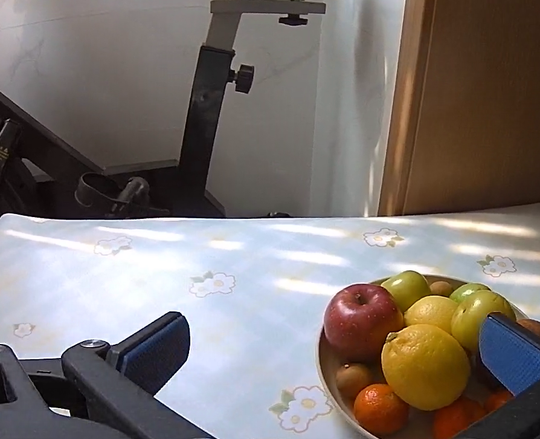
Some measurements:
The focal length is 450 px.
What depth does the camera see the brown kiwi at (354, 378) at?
Close to 30.8cm.
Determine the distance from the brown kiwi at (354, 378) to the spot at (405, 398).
Around 4.3cm.
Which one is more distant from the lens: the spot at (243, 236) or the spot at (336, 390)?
The spot at (243, 236) sits farther back.
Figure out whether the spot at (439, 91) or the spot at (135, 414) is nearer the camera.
The spot at (135, 414) is closest.
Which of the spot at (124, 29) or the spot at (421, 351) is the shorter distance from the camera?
Closer: the spot at (421, 351)
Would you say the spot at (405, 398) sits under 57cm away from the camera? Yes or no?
Yes
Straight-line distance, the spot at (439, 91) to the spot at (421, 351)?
Around 34.9cm.
